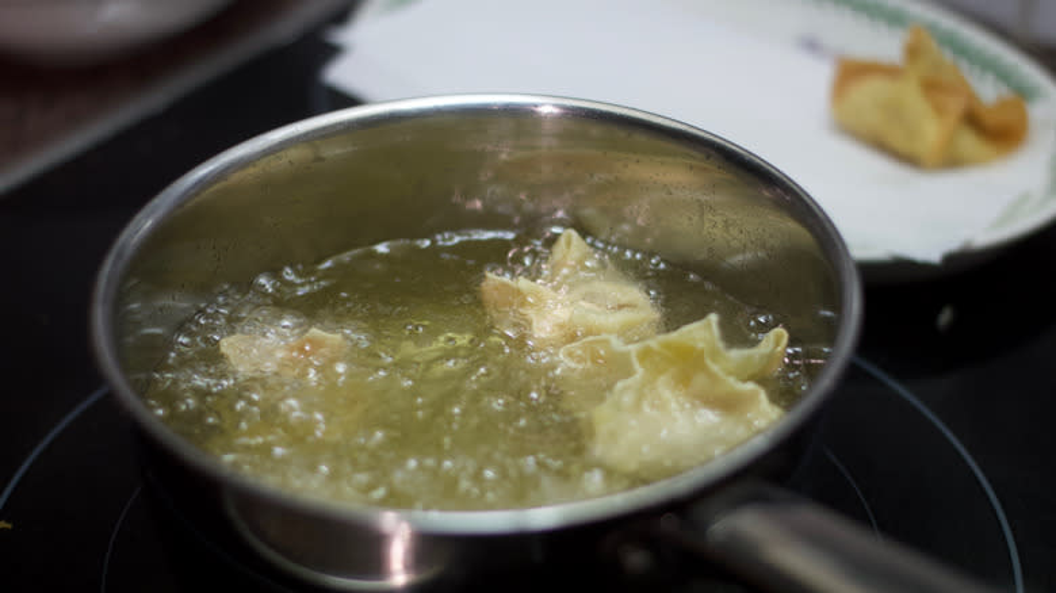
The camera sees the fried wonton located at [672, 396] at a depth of 303 mm.
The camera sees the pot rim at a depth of 245 mm.
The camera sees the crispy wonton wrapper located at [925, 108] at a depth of 470 mm.
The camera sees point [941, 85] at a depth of 468 mm.
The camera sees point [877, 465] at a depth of 358 mm.
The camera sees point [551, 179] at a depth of 363 mm.
